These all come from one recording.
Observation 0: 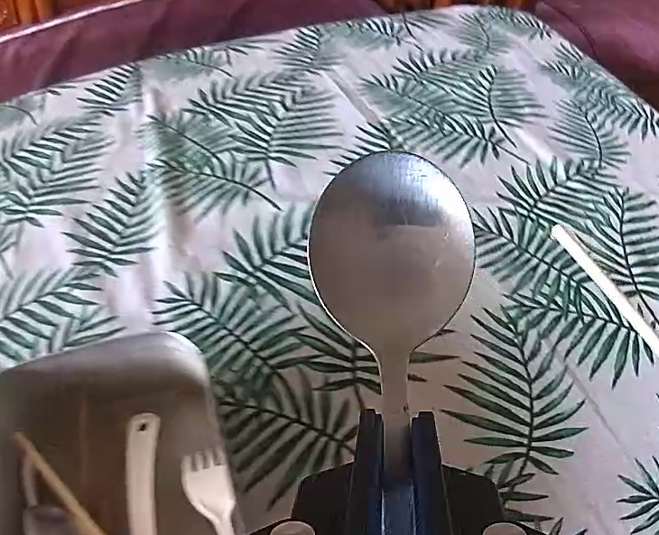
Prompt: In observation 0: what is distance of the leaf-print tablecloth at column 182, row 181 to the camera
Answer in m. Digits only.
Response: 0.420

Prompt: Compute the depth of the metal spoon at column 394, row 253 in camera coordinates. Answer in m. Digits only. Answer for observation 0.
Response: 0.139

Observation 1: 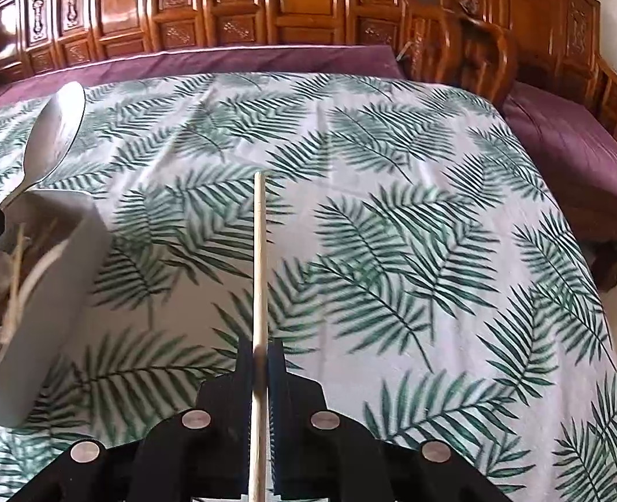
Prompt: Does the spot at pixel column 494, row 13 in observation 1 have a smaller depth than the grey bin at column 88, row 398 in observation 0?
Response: No.

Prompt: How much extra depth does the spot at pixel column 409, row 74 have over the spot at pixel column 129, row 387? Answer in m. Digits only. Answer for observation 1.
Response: 0.689

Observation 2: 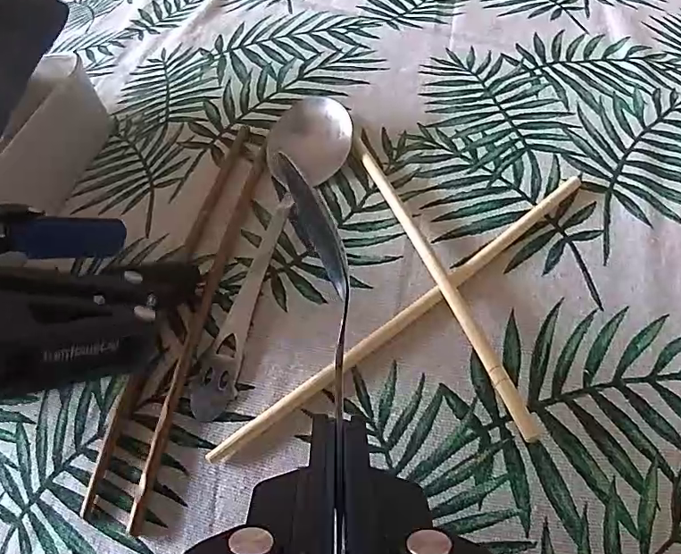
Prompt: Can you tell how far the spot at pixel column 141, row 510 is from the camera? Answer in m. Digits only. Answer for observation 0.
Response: 0.229

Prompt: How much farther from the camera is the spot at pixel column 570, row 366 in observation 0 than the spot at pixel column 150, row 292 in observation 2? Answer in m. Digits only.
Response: 0.111

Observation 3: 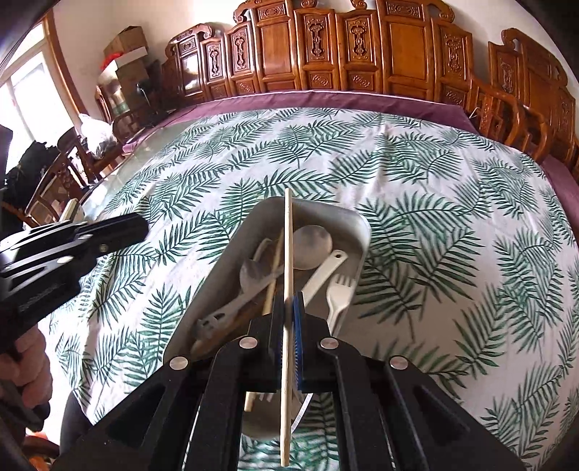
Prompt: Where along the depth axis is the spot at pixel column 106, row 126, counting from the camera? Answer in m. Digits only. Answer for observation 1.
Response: 0.456

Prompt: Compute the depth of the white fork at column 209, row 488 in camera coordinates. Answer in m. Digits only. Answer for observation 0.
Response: 0.239

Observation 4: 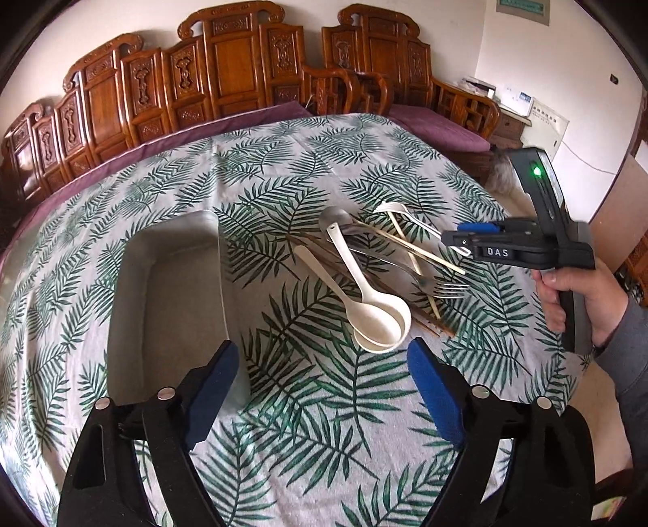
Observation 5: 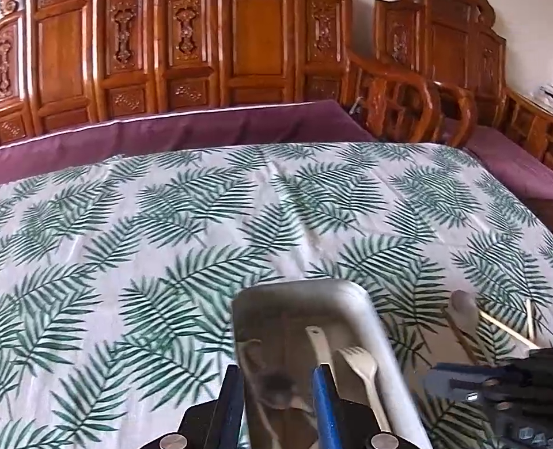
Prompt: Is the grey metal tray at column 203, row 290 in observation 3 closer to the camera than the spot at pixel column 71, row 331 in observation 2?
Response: No.

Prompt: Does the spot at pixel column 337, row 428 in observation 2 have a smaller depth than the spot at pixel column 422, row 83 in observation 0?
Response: Yes.

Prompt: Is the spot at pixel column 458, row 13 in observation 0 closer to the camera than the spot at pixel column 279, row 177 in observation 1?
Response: No.

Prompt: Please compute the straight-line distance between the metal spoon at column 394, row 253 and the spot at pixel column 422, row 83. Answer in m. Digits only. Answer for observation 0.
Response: 0.426

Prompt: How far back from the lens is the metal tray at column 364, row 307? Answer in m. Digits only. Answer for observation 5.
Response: 0.301

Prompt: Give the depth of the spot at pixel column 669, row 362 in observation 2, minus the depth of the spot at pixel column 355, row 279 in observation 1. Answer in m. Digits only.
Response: -0.105

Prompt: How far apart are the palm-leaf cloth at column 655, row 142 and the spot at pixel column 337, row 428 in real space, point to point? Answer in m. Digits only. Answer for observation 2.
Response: 0.230

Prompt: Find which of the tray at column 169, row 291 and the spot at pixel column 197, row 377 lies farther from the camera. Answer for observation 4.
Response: tray at column 169, row 291

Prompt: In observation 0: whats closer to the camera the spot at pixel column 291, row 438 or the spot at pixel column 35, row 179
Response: spot at pixel column 291, row 438

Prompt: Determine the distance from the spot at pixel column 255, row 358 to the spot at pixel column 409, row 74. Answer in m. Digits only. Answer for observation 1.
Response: 1.004

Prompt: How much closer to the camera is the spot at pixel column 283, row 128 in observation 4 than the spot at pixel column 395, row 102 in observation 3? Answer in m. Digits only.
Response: 0.208

